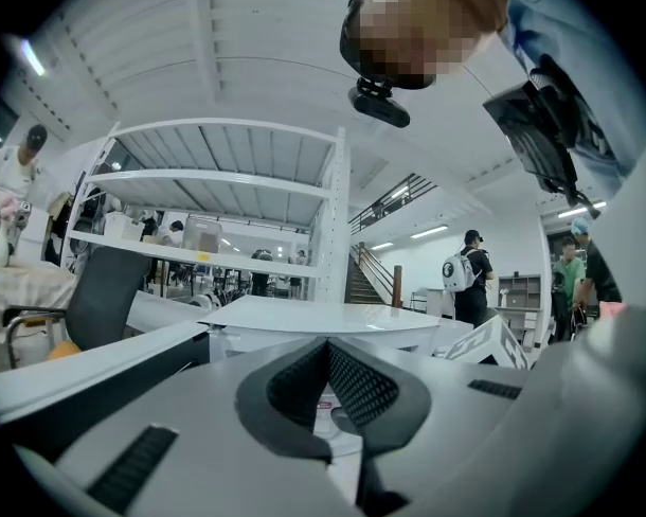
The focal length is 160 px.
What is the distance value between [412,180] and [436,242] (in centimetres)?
177.4

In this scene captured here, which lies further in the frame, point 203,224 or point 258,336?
point 203,224

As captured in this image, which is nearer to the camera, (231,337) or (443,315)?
(231,337)

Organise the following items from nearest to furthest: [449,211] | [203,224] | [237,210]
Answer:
[203,224] → [237,210] → [449,211]

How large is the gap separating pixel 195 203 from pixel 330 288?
1.230m

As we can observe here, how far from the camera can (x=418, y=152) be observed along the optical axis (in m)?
1.788

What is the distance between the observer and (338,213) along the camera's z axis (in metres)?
1.295

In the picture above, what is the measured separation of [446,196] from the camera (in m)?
2.566

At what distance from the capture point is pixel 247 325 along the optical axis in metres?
0.161

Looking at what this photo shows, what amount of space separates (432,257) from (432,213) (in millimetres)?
1233

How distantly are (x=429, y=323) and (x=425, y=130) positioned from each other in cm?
236.6

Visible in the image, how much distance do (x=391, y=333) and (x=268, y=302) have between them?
26.2 centimetres

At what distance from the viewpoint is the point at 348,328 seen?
194mm

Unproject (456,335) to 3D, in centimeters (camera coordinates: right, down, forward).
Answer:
(23.9, 13.7, 21.9)

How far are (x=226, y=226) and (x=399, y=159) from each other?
6.221m

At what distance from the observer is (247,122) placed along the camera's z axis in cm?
75.0

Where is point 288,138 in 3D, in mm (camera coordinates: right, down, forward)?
(-227, -789, 895)

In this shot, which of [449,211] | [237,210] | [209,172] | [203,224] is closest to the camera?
[209,172]

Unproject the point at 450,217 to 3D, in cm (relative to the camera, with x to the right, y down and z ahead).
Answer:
(322.8, -104.3, 335.1)

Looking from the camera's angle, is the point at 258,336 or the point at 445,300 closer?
the point at 258,336

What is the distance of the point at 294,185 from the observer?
77.3 centimetres

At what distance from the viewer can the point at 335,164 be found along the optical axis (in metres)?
0.851

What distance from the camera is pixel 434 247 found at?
149.60 inches
